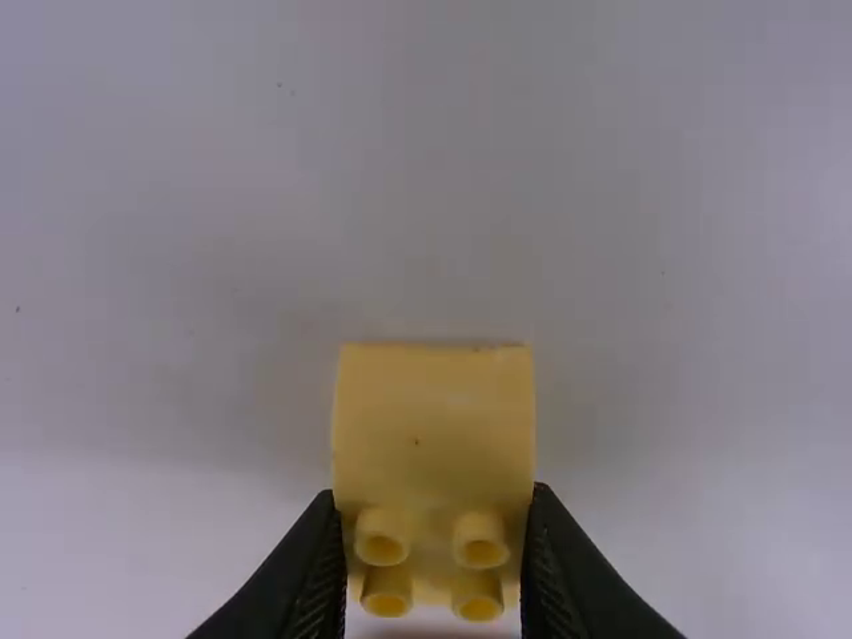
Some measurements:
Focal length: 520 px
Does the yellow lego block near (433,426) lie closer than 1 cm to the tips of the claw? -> Nope.
